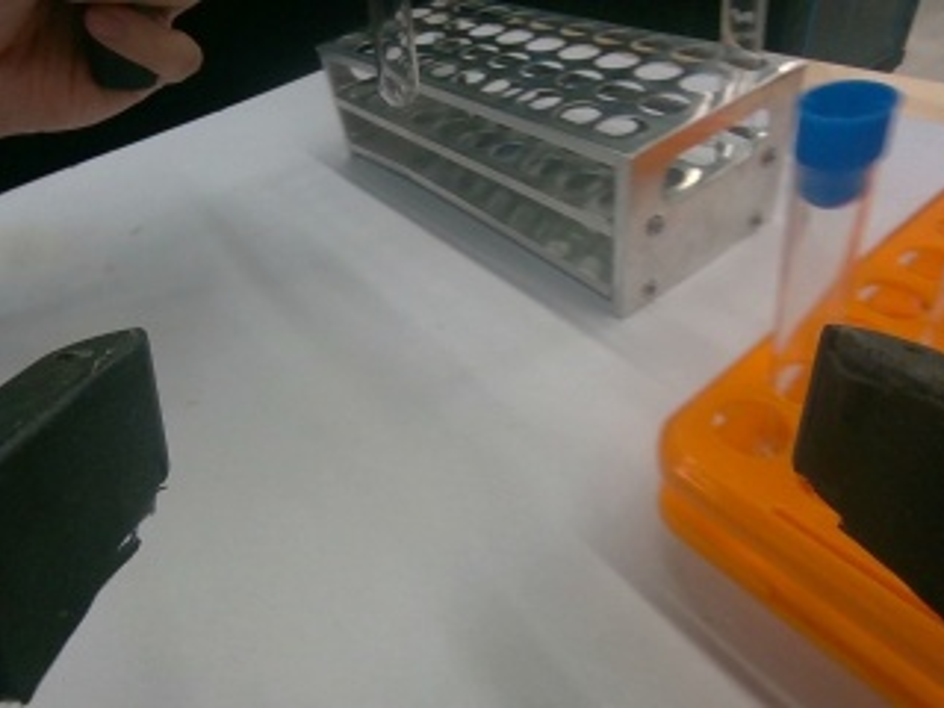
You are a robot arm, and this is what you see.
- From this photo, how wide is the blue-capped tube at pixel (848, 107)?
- Approximately 1.5 cm
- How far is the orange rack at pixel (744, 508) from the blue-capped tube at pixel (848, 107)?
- Approximately 8.6 cm
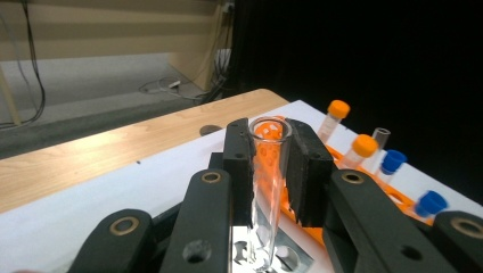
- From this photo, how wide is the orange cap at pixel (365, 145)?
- Approximately 2.0 cm
